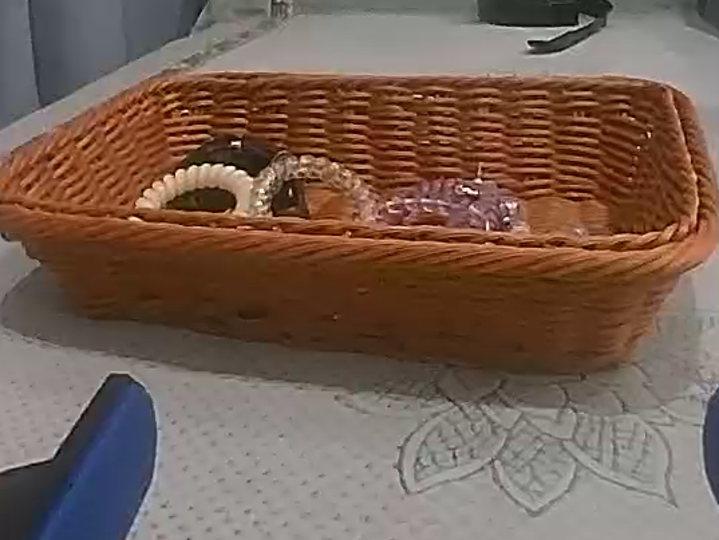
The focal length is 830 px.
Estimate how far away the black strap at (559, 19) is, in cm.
113.1
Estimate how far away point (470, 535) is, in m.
0.211
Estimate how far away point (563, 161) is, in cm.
40.8
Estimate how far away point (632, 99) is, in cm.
39.5
